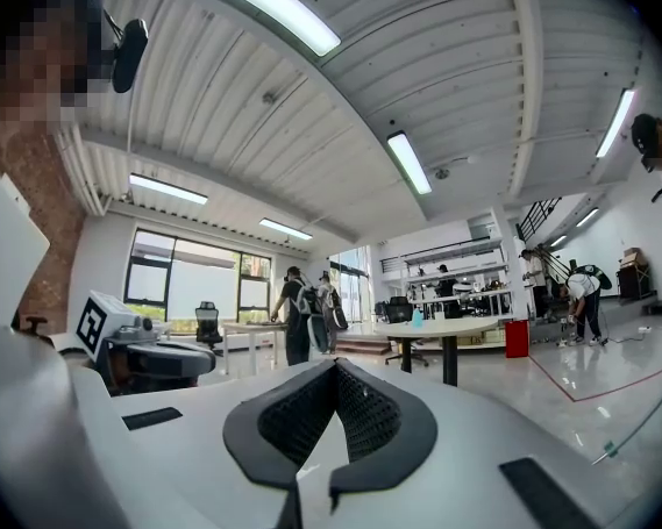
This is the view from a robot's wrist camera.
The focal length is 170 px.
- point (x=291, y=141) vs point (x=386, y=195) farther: point (x=386, y=195)
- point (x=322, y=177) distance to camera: 251 cm
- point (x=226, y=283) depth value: 408 cm
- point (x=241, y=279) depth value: 438 cm
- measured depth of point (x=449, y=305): 311 cm
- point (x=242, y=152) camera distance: 194 cm
